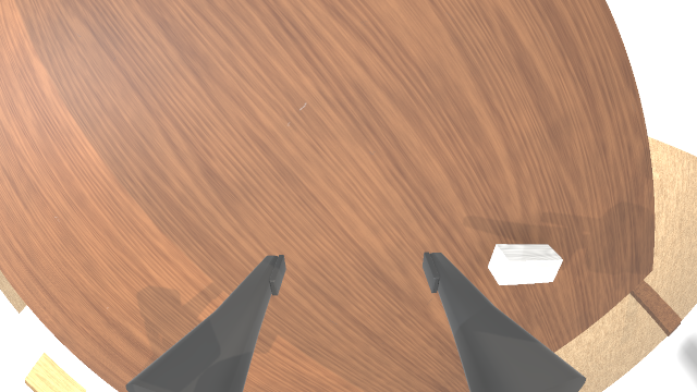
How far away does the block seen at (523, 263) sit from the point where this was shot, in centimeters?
21.5 centimeters
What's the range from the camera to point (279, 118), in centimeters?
19.8 centimeters
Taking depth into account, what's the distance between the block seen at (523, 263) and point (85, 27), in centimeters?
44.5 centimeters
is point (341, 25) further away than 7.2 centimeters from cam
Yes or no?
yes
